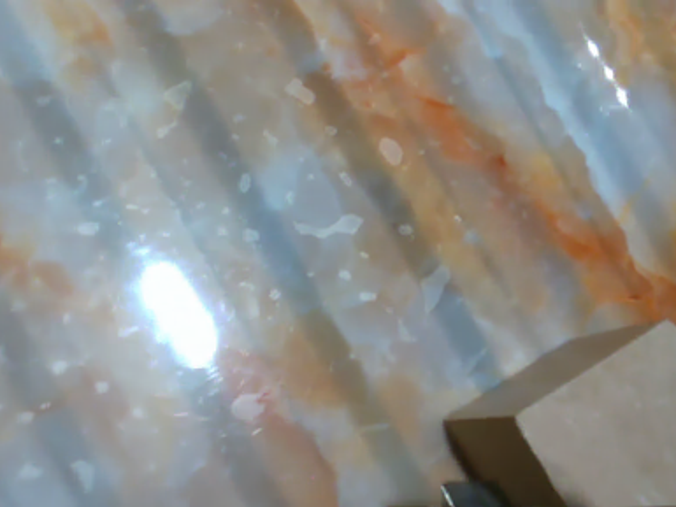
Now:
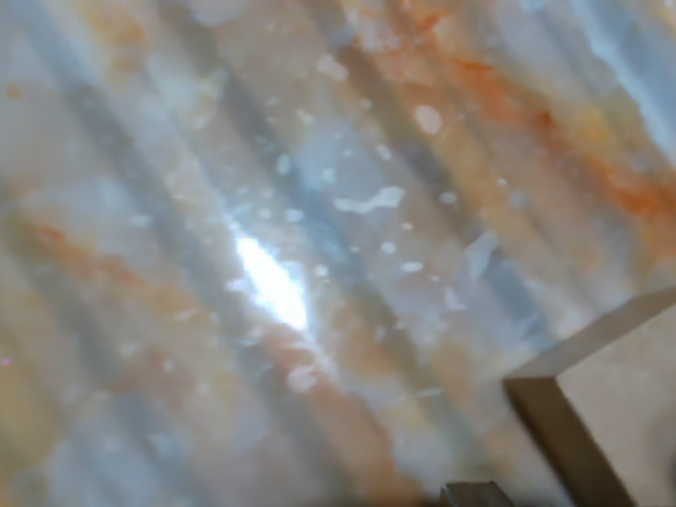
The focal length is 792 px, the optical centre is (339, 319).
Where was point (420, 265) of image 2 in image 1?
[374, 295]
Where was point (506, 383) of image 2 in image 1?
[446, 423]
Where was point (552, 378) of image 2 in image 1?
[510, 417]
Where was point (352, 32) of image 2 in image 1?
[321, 59]
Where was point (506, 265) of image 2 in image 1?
[458, 301]
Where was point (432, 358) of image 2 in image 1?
[382, 391]
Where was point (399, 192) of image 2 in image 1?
[357, 220]
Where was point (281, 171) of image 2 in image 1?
[242, 189]
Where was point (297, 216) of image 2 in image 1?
[255, 236]
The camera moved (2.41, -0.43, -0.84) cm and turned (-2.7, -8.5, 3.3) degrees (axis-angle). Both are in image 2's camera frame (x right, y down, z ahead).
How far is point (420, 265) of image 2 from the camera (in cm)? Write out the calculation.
Match in image 1: (374, 295)
Lens distortion: small
With the camera's turn undone = (374, 295) rotated by (2.7, 8.5, -3.3) degrees = (491, 251)
Disparity in x = 491 − 420 = 71 px
Pixels from centre = 491 − 339 = 152 px
Depth = (focal length × move right − pixels from centre × move ahead) ÷ disparity = (792 × 2.41 − 152 × (-0.84)) ÷ 71 = (1908.72 − (-127.68)) ÷ 71 = 2036.4 ÷ 71 = 28.7 cm
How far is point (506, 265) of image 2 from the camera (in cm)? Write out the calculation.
Match in image 1: (458, 301)
Lens distortion: small
With the camera's turn undone = (458, 301) rotated by (2.7, 8.5, -3.3) degrees = (580, 252)
Disparity in x = 580 − 506 = 74 px
Pixels from centre = 580 − 339 = 241 px
Depth = (focal length × move right − pixels from centre × move ahead) ÷ disparity = (792 × 2.41 − 241 × (-0.84)) ÷ 74 = (1908.72 − (-202.44)) ÷ 74 = 2111.16 ÷ 74 = 28.5 cm
